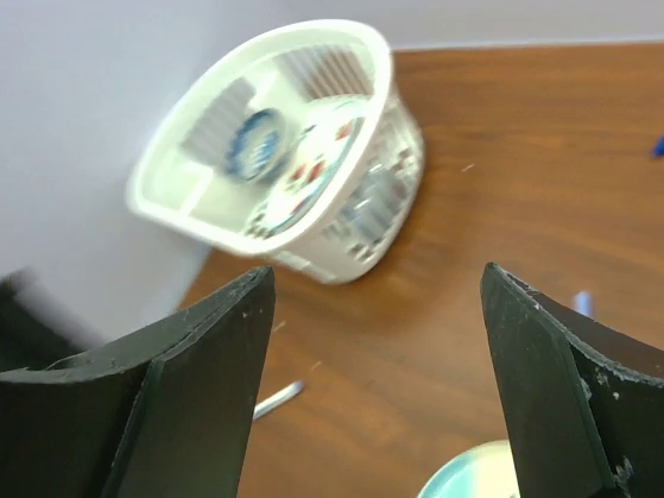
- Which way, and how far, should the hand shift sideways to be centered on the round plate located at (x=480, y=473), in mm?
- 91 mm right
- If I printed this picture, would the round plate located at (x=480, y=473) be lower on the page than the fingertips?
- yes
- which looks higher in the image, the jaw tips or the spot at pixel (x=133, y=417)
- the jaw tips
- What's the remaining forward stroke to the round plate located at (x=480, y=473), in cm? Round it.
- 1 cm
